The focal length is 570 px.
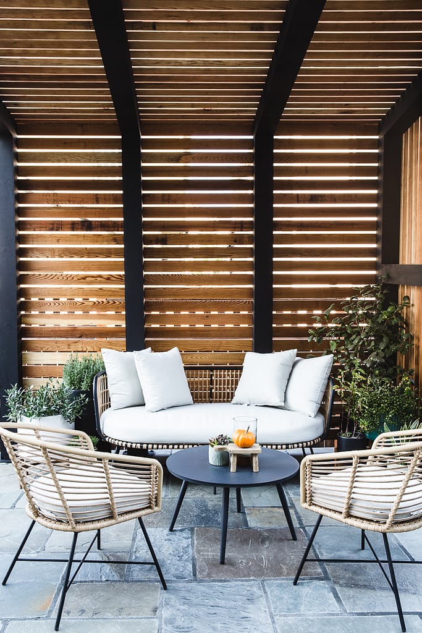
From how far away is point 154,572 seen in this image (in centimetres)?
300

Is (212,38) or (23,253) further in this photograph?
(23,253)

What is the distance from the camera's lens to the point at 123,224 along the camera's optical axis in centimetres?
515

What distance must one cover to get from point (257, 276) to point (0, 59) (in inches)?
104

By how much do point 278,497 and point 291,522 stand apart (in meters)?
0.66

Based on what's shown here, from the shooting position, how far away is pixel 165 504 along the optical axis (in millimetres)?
3889

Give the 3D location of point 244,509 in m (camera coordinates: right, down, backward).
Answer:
(0.23, 1.29, -3.81)

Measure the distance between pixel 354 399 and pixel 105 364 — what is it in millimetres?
2068

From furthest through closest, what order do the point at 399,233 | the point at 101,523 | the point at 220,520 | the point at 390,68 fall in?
the point at 399,233
the point at 390,68
the point at 220,520
the point at 101,523

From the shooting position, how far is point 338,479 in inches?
117

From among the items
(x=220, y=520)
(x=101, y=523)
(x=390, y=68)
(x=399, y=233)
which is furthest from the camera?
(x=399, y=233)

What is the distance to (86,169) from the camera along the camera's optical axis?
521cm

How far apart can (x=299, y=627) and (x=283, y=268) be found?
337cm

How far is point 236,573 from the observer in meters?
2.97

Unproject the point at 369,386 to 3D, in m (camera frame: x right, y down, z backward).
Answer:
(1.33, 0.59, -4.80)

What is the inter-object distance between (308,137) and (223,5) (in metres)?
1.85

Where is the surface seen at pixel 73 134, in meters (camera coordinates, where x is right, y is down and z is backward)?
(-1.24, -1.64, -5.16)

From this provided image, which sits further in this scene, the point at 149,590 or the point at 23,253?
the point at 23,253

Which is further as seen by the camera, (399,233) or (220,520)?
(399,233)

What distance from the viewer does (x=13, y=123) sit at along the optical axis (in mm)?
5098

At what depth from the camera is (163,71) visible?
429 centimetres

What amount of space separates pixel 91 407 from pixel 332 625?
2.92 meters

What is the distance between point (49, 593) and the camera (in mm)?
2777
